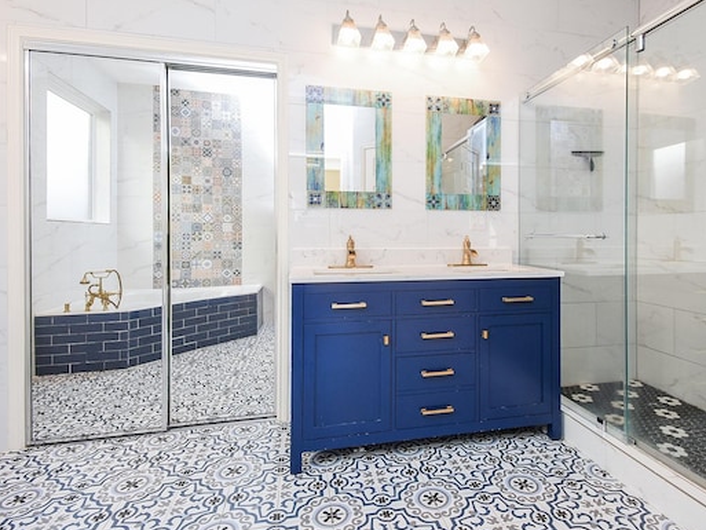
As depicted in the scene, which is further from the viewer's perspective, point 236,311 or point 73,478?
point 236,311

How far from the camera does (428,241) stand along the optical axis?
252 centimetres

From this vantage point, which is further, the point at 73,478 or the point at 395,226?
the point at 395,226

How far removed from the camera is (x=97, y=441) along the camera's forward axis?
7.55 ft

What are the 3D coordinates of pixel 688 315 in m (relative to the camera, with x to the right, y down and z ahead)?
(1.83, 0.28, 2.16)

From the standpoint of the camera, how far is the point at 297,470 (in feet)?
6.34

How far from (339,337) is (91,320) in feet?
4.51

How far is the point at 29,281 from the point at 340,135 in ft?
5.88

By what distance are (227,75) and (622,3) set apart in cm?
267

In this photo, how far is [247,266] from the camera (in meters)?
2.47

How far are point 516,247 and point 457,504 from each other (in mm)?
1560

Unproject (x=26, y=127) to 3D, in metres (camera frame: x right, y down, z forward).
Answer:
(-1.64, -0.70, 2.23)

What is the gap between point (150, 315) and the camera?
7.86 feet

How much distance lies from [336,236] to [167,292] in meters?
0.98

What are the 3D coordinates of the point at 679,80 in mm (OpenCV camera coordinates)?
(1737, -981, 2095)

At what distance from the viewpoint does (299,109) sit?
239 centimetres

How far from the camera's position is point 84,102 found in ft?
7.57

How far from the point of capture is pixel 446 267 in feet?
7.84

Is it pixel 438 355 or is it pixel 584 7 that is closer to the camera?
pixel 438 355

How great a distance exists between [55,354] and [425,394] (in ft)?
6.32

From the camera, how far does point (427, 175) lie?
8.21 ft
